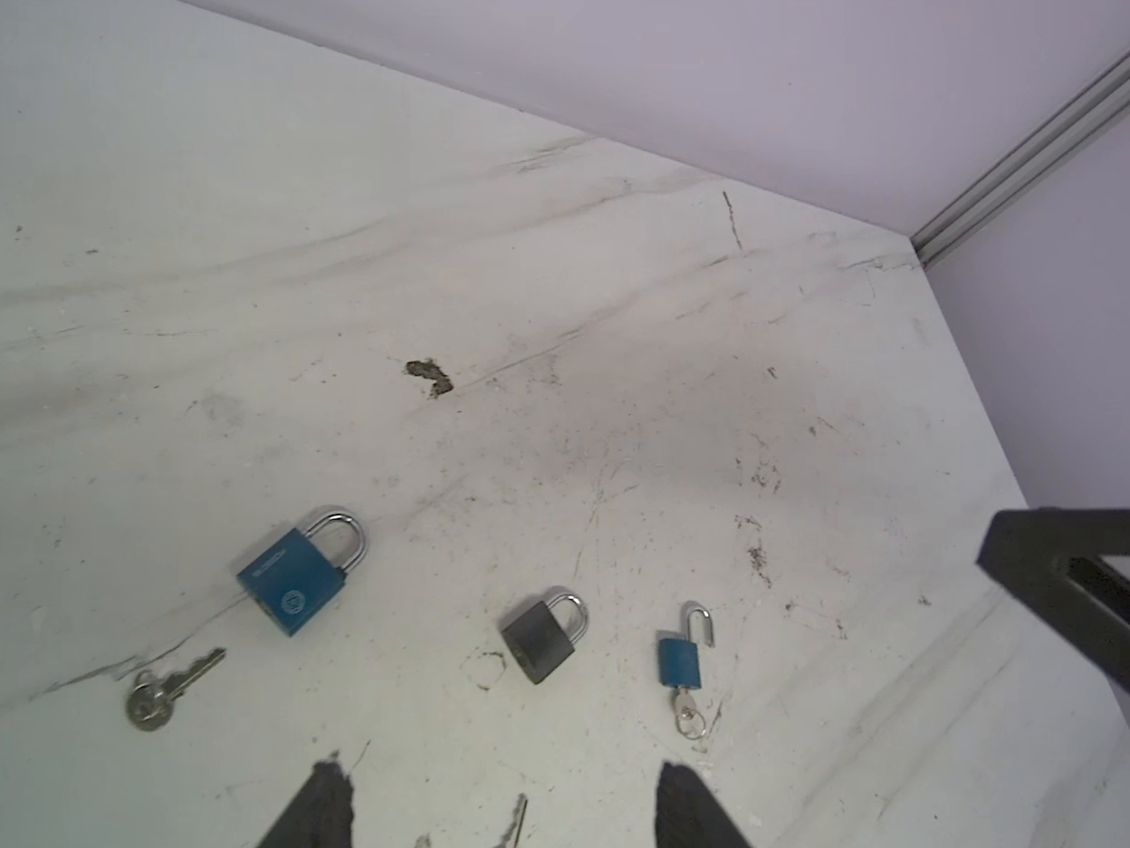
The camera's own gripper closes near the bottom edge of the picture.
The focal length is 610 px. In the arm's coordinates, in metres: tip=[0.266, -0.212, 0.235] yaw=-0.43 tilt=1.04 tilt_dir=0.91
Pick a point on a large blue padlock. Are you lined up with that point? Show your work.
Large blue padlock: at (301, 574)
Going straight down, the gripper lands at: (324, 834)
Error right in the image: about -0.027 m
Error up in the image: about 0.102 m
Image right, in the arm's axes = (cos(yaw), sin(yaw)) = (cos(-0.43), sin(-0.43)) = (0.909, -0.417)
Image up, in the arm's axes = (-sin(yaw), cos(yaw)) = (0.417, 0.909)
Move = error right * image right + error up * image up = -0.027 * (0.909, -0.417) + 0.102 * (0.417, 0.909) = (0.018, 0.104) m
Target = tip + move = (0.266, -0.212) + (0.018, 0.104) = (0.284, -0.108) m
Distance to move = sqrt(0.018^2 + 0.104^2) = 0.106 m
Lined up (within 0.02 m)? 0.106 >= 0.02, so no
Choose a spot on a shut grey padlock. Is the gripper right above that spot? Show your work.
Shut grey padlock: at (541, 636)
Going straight down, the gripper lands at: (324, 834)
Error right in the image: about 0.100 m
Error up in the image: about 0.085 m
Image right, in the arm's axes = (cos(yaw), sin(yaw)) = (cos(-0.43), sin(-0.43)) = (0.909, -0.417)
Image up, in the arm's axes = (-sin(yaw), cos(yaw)) = (0.417, 0.909)
Move = error right * image right + error up * image up = 0.100 * (0.909, -0.417) + 0.085 * (0.417, 0.909) = (0.126, 0.036) m
Target = tip + move = (0.266, -0.212) + (0.126, 0.036) = (0.392, -0.176) m
Distance to move = sqrt(0.126^2 + 0.036^2) = 0.131 m
Lined up (within 0.02 m)? 0.131 >= 0.02, so no
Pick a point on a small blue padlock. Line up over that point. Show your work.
Small blue padlock: at (679, 660)
Going straight down, the gripper lands at: (324, 834)
Error right in the image: about 0.188 m
Error up in the image: about 0.081 m
Image right, in the arm's axes = (cos(yaw), sin(yaw)) = (cos(-0.43), sin(-0.43)) = (0.909, -0.417)
Image up, in the arm's axes = (-sin(yaw), cos(yaw)) = (0.417, 0.909)
Move = error right * image right + error up * image up = 0.188 * (0.909, -0.417) + 0.081 * (0.417, 0.909) = (0.205, -0.005) m
Target = tip + move = (0.266, -0.212) + (0.205, -0.005) = (0.471, -0.217) m
Distance to move = sqrt(0.205^2 + (-0.005)^2) = 0.205 m
Lined up already (within 0.02 m)? 0.205 >= 0.02, so no
